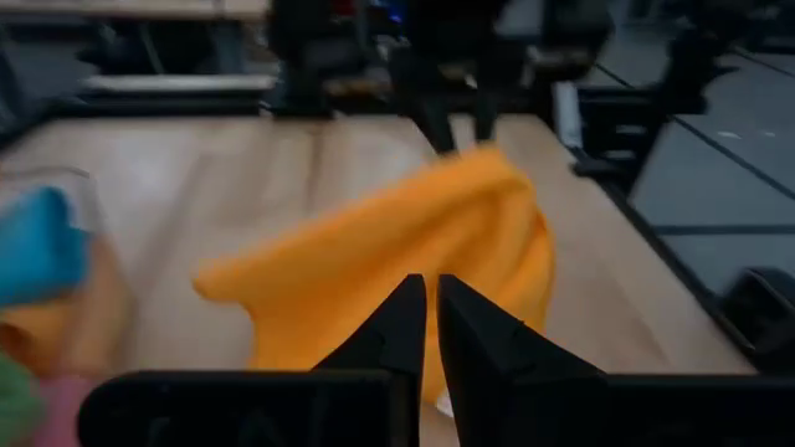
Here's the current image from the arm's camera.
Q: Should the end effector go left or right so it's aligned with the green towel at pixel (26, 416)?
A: Left
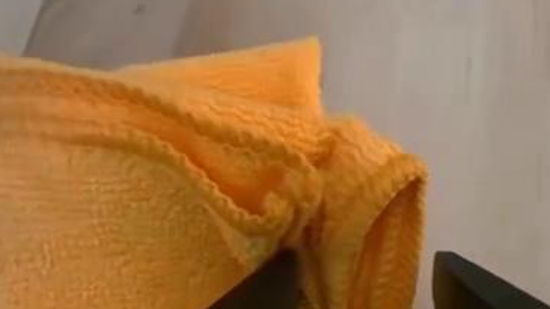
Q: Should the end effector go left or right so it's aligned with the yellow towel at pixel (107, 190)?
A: Left
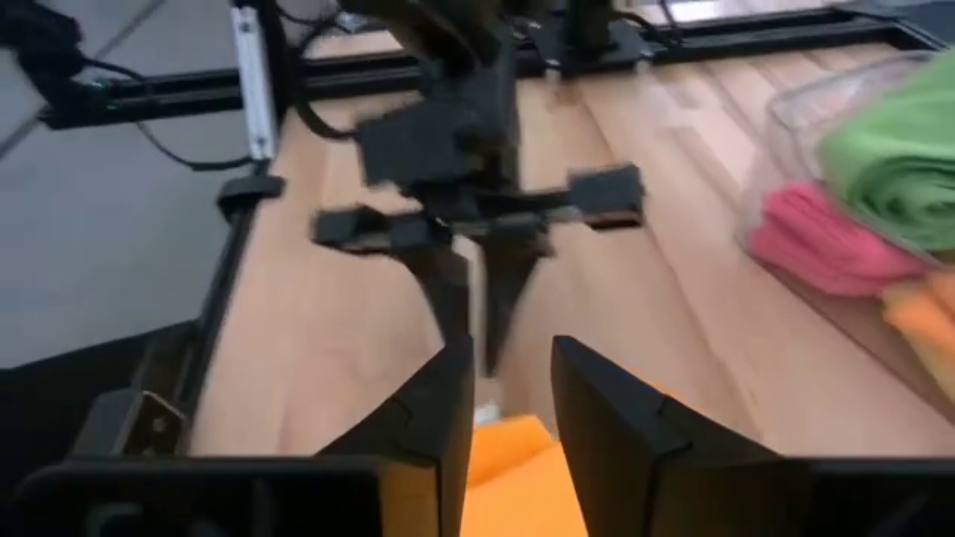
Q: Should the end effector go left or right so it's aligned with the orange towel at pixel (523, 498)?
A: Right
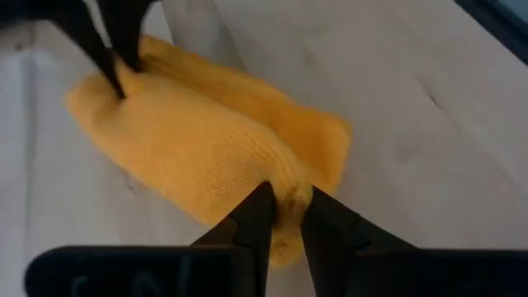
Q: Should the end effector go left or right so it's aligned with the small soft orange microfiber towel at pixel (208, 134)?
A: Left
